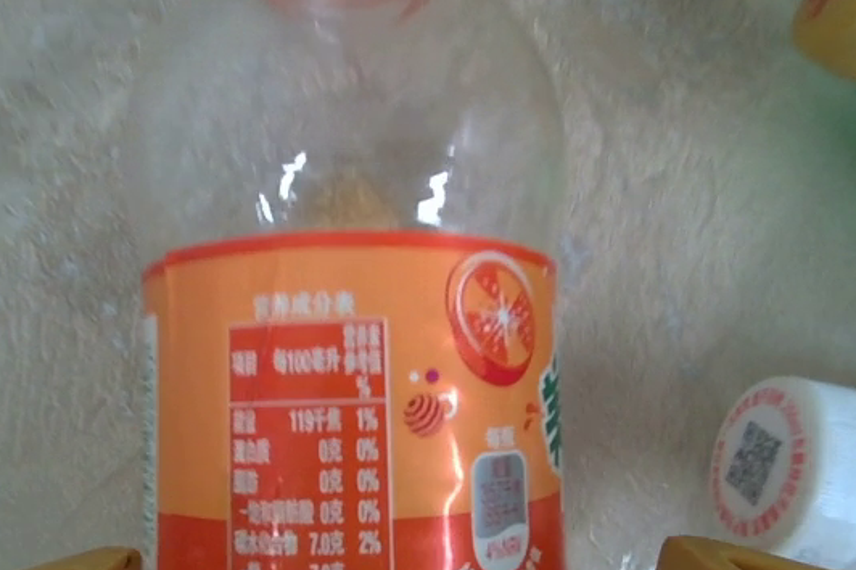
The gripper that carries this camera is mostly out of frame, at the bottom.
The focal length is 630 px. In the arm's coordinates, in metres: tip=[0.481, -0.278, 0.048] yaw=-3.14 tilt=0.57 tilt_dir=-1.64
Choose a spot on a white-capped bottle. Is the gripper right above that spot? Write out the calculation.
White-capped bottle: at (819, 475)
Where the gripper would land: (396, 567)
Offset right in the image: about 0.059 m
Offset up in the image: about 0.015 m
Image right, in the arm's axes = (cos(yaw), sin(yaw)) = (cos(-3.14), sin(-3.14)) = (-1.000, -0.002)
Image up, in the arm's axes = (-sin(yaw), cos(yaw)) = (0.002, -1.000)
Move = offset right * image right + offset up * image up = 0.059 * (-1.000, -0.002) + 0.015 * (0.002, -1.000) = (-0.059, -0.015) m
Goal = tip + move = (0.481, -0.278) + (-0.059, -0.015) = (0.422, -0.293) m
Length of the move = sqrt((-0.059)^2 + (-0.015)^2) = 0.061 m
Lined up (within 0.02 m)? 0.061 >= 0.02, so no
